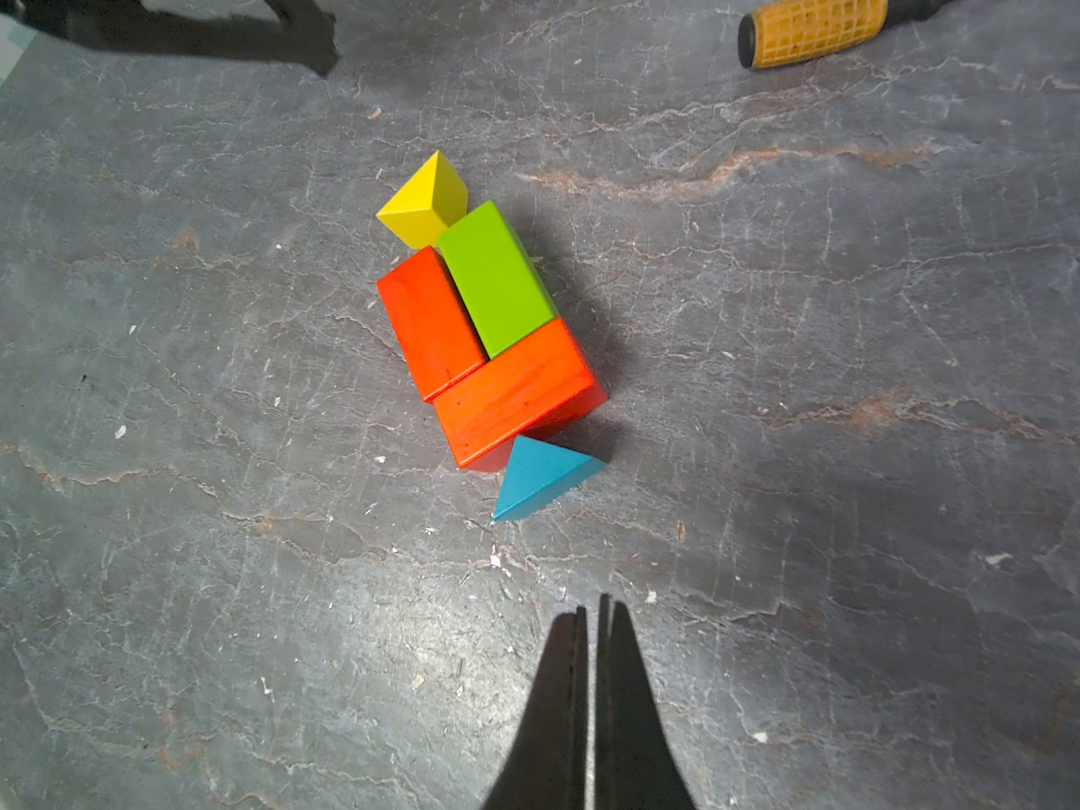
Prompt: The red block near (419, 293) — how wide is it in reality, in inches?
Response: I'd put it at 1.2 in.

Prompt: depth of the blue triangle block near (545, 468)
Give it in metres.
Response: 0.161 m from the camera.

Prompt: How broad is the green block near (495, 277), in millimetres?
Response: Close to 31 mm.

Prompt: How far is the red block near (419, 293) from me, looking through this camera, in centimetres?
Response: Maybe 19.2 cm.

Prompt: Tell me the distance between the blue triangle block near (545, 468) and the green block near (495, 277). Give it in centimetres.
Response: roughly 7.6 cm

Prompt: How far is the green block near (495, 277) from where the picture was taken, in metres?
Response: Estimated at 0.185 m.

